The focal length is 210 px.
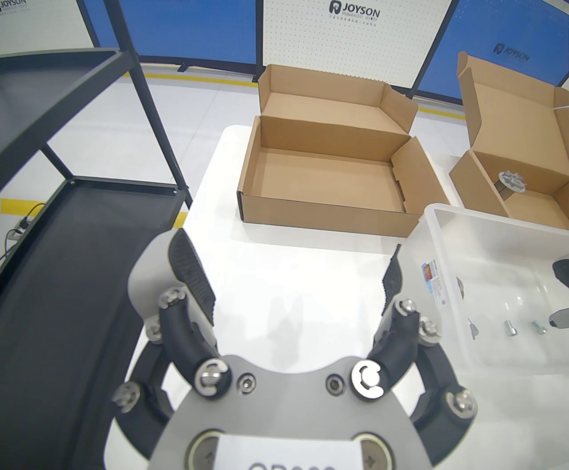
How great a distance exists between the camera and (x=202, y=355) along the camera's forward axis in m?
0.07

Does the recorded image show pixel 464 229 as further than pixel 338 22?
No

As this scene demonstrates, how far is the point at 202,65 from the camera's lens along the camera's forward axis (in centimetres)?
168.4

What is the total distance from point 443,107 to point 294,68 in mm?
2179

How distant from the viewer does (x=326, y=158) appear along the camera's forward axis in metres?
0.45

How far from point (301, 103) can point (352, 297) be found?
0.44 m

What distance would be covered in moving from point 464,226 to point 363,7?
1.87 metres

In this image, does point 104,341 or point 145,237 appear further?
point 145,237

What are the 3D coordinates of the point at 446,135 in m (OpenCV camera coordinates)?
(1.346, -0.811, 1.643)

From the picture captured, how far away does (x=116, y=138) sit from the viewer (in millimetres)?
1276

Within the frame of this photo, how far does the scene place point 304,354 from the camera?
0.805 ft

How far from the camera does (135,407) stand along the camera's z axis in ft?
0.21

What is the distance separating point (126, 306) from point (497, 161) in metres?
0.85

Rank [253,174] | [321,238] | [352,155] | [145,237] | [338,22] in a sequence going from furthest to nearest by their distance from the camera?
[338,22], [145,237], [352,155], [253,174], [321,238]

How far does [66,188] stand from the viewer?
602 mm

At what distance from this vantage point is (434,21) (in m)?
1.36

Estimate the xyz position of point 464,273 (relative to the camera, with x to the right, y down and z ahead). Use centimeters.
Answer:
(29.9, 6.1, 33.1)

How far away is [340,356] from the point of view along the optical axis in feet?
0.81

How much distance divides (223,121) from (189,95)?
43.8 cm

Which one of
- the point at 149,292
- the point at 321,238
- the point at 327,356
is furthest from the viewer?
the point at 321,238

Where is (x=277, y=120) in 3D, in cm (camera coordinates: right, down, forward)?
(-0.5, -22.2, 40.3)

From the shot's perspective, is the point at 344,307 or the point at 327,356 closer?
the point at 327,356

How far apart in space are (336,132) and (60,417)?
67.6cm
